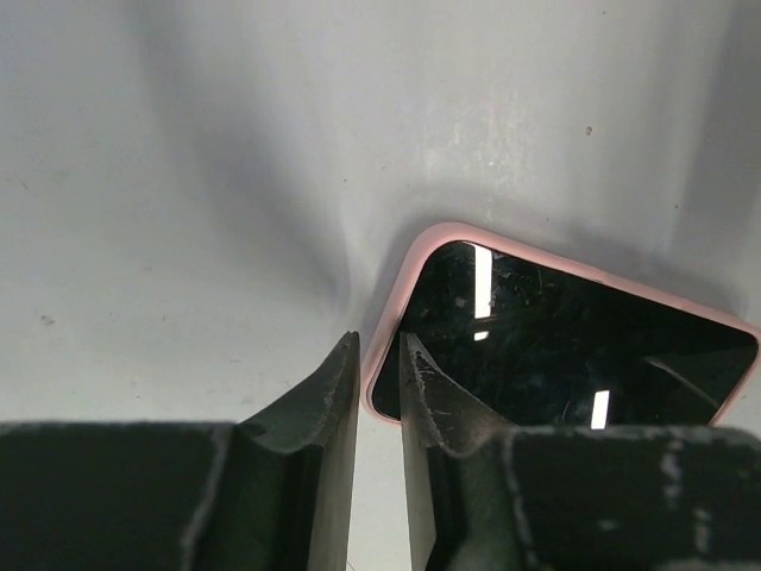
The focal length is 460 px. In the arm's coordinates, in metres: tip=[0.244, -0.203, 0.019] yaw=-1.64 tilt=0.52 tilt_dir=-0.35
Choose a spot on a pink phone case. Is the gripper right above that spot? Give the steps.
Pink phone case: pixel (406, 276)
Where the gripper would land: (374, 341)
Offset right in the picture ≈ 0.011 m
Offset up in the picture ≈ 0.022 m
Picture right, in the arm's axes = (cos(yaw), sin(yaw)) = (cos(-1.64), sin(-1.64)) = (-0.069, -0.998)
Picture up, in the arm's axes = (-sin(yaw), cos(yaw)) = (0.998, -0.069)
Move = offset right × picture right + offset up × picture up = 0.011 × (-0.069, -0.998) + 0.022 × (0.998, -0.069) = (0.021, -0.012) m
Goal = tip + move = (0.244, -0.203) + (0.021, -0.012) = (0.265, -0.215) m
Distance to move = √(0.021² + (-0.012)²) = 0.024 m
Lined up (within 0.02 m)? 0.024 ≥ 0.02, so no
